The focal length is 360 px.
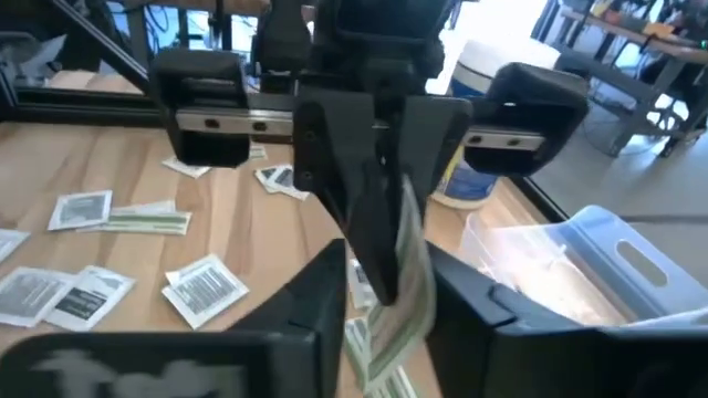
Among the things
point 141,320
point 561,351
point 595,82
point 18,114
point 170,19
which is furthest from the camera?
point 595,82

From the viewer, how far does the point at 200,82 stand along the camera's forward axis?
5.94 inches

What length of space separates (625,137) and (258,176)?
315.0 cm

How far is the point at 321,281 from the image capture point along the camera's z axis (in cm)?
7.6

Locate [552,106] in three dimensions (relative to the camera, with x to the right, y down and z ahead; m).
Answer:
(0.095, -0.043, 0.169)

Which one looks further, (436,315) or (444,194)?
(444,194)

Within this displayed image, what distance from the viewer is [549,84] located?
153mm

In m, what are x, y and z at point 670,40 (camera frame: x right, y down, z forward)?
(2.061, -1.007, 2.300)

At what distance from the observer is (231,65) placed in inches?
5.39

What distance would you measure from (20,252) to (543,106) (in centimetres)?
42.7

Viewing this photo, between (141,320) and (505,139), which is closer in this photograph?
(505,139)

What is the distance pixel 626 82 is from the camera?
2621mm

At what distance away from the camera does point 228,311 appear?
312mm

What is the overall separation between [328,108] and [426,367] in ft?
0.832

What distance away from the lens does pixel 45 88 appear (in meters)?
0.511

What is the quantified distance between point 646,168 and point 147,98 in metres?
3.406

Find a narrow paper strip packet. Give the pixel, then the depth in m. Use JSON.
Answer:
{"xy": [408, 290], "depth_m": 0.109}

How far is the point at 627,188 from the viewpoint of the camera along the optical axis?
7.994ft
